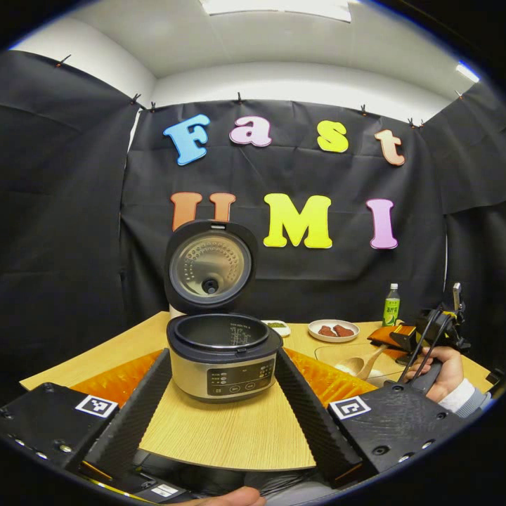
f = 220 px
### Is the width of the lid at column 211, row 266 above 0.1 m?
yes

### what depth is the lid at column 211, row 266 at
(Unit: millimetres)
512

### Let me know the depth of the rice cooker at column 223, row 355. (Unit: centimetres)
32.1

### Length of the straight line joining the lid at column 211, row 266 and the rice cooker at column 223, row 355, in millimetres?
246

